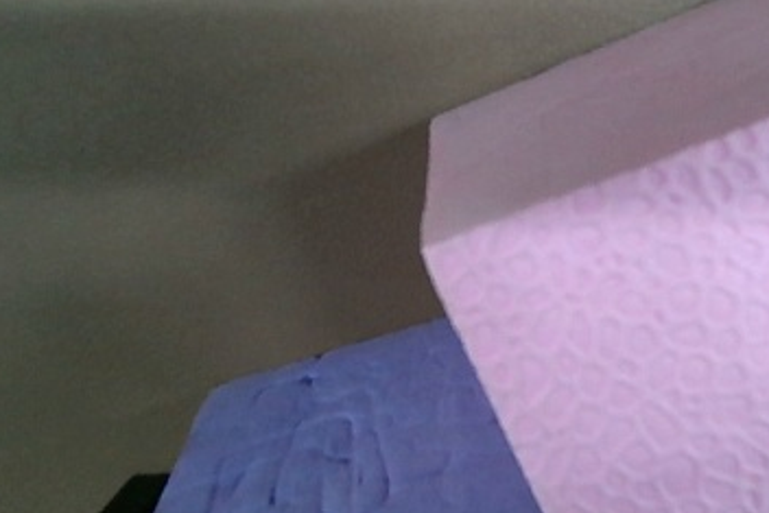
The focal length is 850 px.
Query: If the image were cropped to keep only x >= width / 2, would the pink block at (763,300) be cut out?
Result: no
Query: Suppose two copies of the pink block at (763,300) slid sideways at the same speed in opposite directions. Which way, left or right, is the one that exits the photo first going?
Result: right
